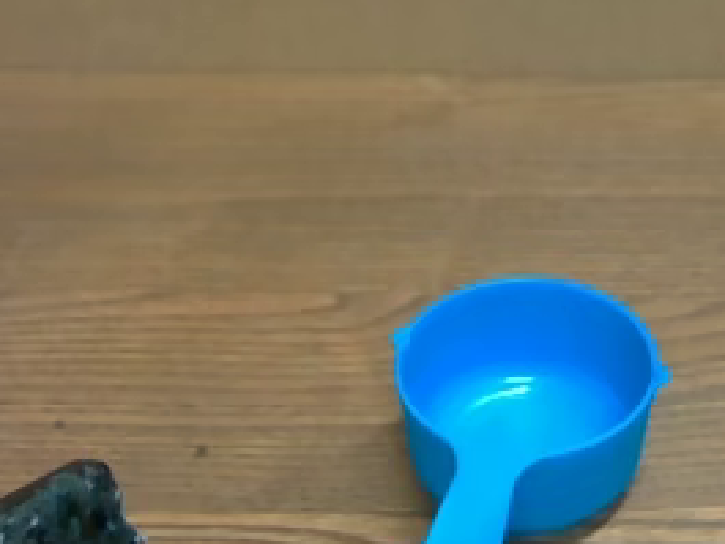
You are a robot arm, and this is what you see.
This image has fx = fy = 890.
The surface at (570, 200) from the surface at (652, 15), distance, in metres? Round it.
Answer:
Just about 0.19m.
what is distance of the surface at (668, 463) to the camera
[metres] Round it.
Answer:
It's 0.31m away.
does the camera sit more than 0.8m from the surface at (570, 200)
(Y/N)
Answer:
N.
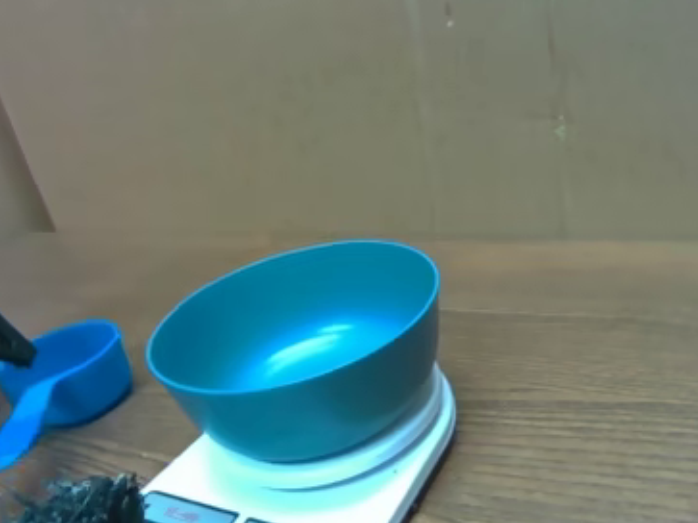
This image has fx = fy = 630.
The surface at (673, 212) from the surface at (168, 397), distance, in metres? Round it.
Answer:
Just about 0.47m.
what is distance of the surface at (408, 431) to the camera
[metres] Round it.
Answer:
It's 0.34m away.
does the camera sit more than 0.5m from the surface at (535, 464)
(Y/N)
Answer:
N.
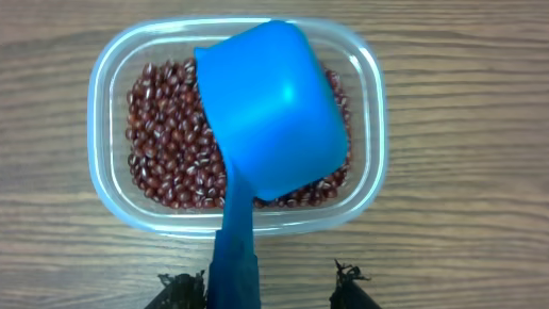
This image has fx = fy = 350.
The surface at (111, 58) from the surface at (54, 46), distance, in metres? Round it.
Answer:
Just about 0.11m.
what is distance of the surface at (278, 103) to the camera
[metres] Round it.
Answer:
It's 0.14m away.
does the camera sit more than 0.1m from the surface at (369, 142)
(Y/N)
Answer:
Y.
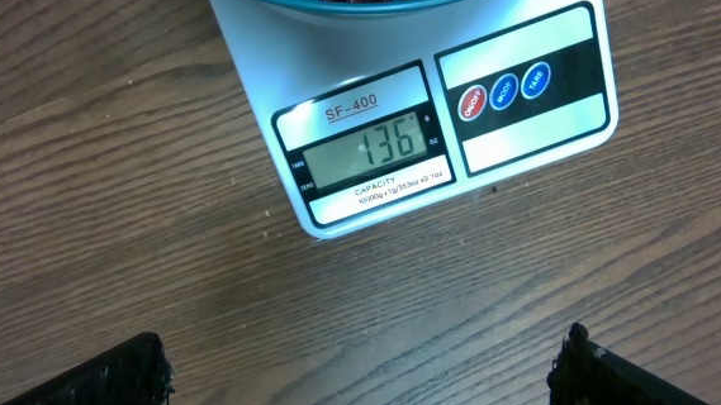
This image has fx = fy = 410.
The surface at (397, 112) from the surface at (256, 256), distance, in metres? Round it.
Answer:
Just about 0.10m.
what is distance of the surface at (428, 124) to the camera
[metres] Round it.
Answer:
It's 0.18m away.
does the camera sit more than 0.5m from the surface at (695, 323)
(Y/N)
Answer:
N.
